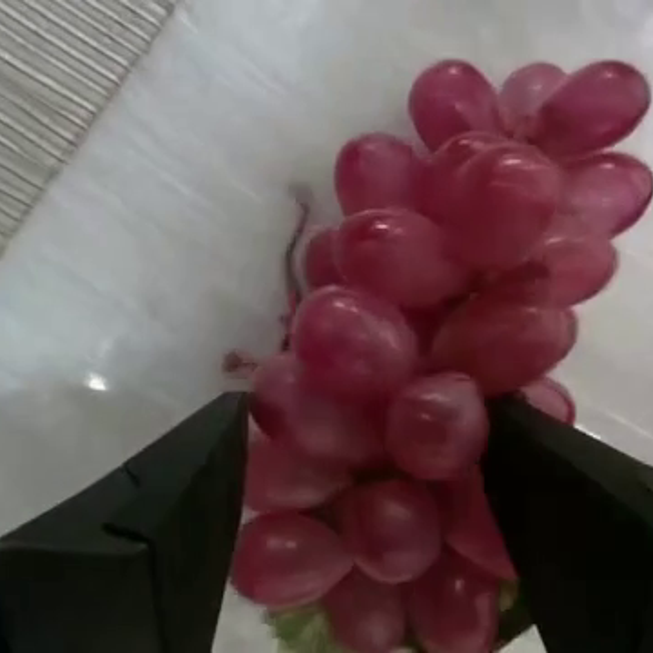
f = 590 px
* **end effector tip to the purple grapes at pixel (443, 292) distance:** 0.026 metres
